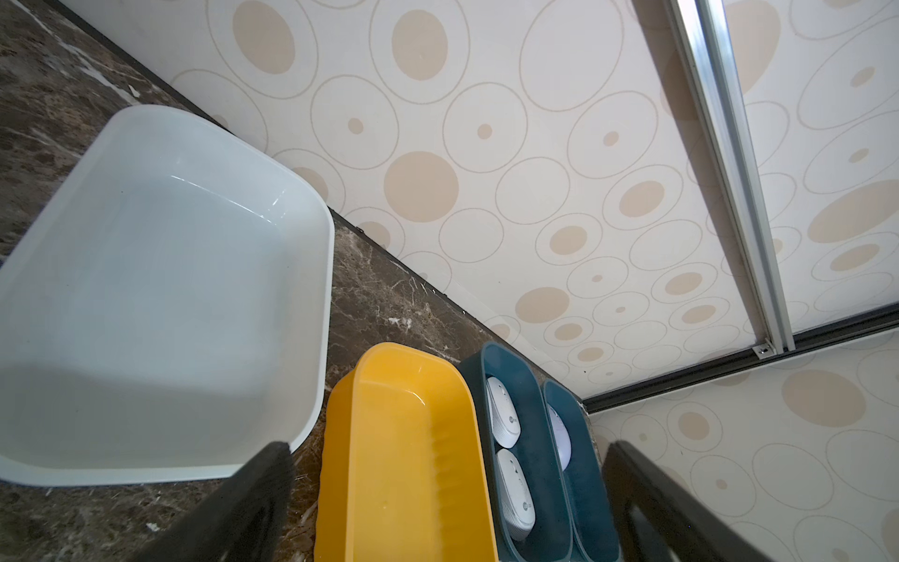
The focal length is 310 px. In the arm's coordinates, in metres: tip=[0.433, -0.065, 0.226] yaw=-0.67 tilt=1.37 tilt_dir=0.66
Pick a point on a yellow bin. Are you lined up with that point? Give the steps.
Yellow bin: at (404, 502)
Spot straight below the gripper: (188, 540)
Gap right in the image ≈ 0.170 m
Gap up in the image ≈ 0.044 m
Image right, in the arm's axes = (cos(yaw), sin(yaw)) = (cos(-0.67), sin(-0.67)) = (0.784, -0.621)
Image up, in the arm's axes = (-sin(yaw), cos(yaw)) = (0.621, 0.784)
Move = gap right * image right + gap up * image up = 0.170 * (0.784, -0.621) + 0.044 * (0.621, 0.784) = (0.161, -0.071) m
Target = tip + move = (0.433, -0.065) + (0.161, -0.071) = (0.594, -0.136) m
Distance to move = sqrt(0.161^2 + (-0.071)^2) = 0.176 m
Lined up (within 0.02 m)? 0.176 >= 0.02, so no
